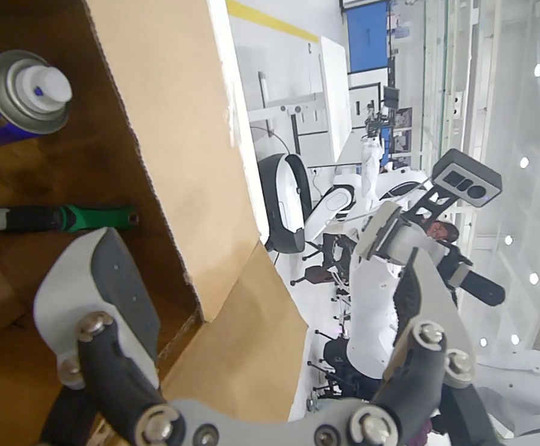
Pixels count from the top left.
Hey, which is nearer the camera, the spot at pixel (198, 258) or the spot at pixel (439, 293)? spot at pixel (439, 293)
Check whether the spot at pixel (484, 134) lies at a greater depth than the spot at pixel (309, 64). yes
How much distance separates the camera from the spot at pixel (53, 44) in centimeters? A rough figure will do. Number only. 25
From where the camera stands, is the spot at pixel (238, 202) or the spot at pixel (117, 408) closer? spot at pixel (117, 408)
Please determine how far apart the spot at pixel (117, 408) and the spot at pixel (53, 44) are. Use centimeters. A rough figure will do. Number only. 31
